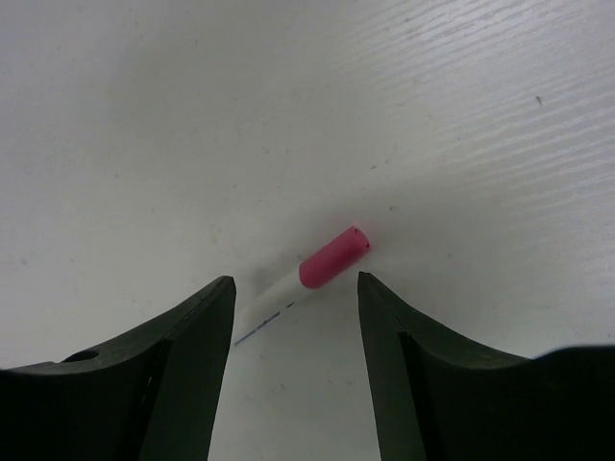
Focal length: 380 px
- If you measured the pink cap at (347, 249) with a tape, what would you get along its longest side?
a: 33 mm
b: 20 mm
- a
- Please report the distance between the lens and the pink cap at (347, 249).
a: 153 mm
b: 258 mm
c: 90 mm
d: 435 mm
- a
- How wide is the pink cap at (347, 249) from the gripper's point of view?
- 13 mm.
